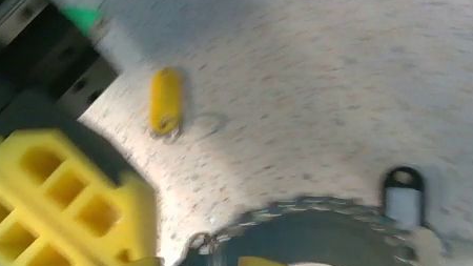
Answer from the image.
Query: To land on the black key at (403, 195), should the yellow key at (164, 100) move up or down on screen? Answer in JSON.
Result: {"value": "down"}
Query: Would the yellow key at (164, 100) be narrow enough to fit between fingers spread 1.9 in apart? Answer in JSON.
Result: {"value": true}
Query: To bring the yellow key at (164, 100) to the black key at (403, 195), should the robot move it toward the left or the right side of the image? Answer in JSON.
Result: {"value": "right"}
